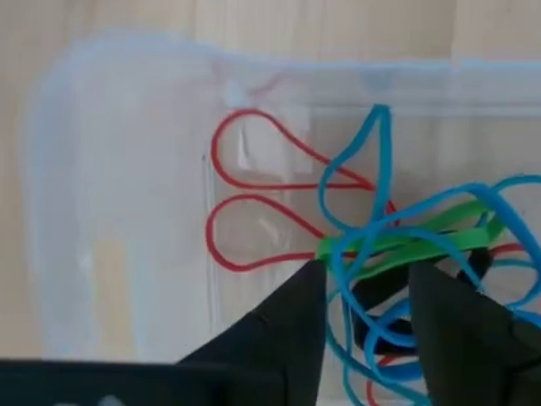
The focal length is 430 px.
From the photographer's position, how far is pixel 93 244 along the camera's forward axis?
0.567ft

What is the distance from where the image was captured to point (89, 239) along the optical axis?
0.173 m

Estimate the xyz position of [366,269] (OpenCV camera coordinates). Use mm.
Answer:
(31, 22, 136)

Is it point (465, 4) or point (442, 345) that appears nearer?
point (442, 345)

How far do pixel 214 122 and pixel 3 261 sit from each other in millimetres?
102

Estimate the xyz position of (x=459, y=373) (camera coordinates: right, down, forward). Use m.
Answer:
(0.034, 0.031, 0.073)

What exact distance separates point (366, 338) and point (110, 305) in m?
0.102

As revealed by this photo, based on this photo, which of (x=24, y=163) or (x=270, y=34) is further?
(x=24, y=163)

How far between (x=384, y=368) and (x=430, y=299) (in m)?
0.066

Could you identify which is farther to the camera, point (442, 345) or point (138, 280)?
point (138, 280)

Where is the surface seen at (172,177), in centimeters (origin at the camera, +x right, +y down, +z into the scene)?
(-3.6, -0.9, 16.4)

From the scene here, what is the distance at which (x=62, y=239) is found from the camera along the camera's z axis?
0.573 feet

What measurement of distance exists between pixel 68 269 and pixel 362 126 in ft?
0.415

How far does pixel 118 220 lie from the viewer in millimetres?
170

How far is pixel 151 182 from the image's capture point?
6.51 inches

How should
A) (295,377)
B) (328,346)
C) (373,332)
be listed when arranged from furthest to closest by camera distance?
(328,346)
(373,332)
(295,377)

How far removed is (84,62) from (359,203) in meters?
0.113

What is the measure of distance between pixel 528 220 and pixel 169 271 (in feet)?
0.446

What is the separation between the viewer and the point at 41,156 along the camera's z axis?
171 mm

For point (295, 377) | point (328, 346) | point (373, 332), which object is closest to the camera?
point (295, 377)

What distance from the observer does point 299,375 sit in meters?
0.067

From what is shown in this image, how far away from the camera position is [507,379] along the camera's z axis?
2.20 inches

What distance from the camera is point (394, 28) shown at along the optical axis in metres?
0.145
